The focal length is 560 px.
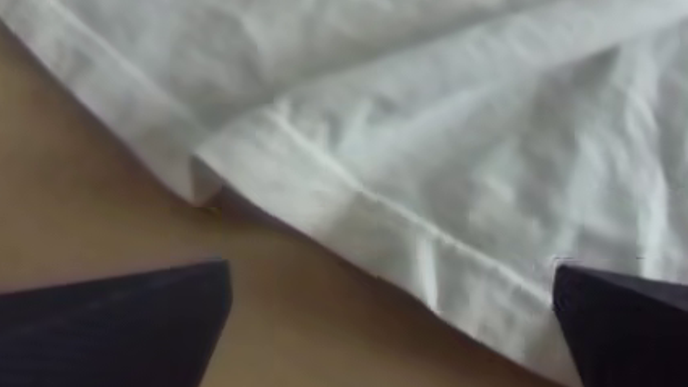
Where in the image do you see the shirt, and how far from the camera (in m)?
(431, 15), 0.179 m

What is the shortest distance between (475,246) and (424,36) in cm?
7.0

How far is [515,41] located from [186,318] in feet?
0.456

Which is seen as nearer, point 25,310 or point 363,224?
point 25,310

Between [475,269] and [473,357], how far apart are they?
0.027 m

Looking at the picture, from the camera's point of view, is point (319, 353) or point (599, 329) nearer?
point (599, 329)

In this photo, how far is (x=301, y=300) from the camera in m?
0.163

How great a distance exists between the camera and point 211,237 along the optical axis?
16.8cm

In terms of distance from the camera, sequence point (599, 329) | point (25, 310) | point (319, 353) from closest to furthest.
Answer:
point (25, 310) < point (599, 329) < point (319, 353)

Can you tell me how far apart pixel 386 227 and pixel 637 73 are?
0.340ft

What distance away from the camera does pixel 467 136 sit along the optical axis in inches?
6.73

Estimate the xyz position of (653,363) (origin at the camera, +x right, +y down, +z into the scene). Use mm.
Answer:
(45, 26, 71)

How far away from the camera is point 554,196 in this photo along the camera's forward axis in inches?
6.51

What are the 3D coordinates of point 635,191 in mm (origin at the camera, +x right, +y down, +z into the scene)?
(94, 1, 165)

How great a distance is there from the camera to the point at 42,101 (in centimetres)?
18.0

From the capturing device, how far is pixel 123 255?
16.8cm

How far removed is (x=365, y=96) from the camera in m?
0.174

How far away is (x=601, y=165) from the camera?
0.167m
